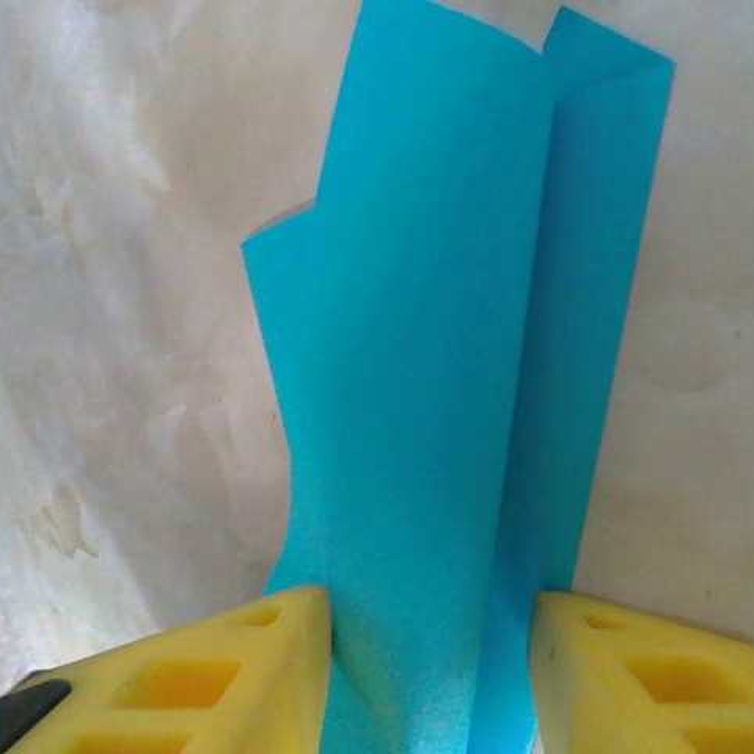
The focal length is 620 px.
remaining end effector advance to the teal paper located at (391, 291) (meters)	0.015
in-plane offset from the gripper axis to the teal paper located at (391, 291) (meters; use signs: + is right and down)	[-0.007, -0.046]
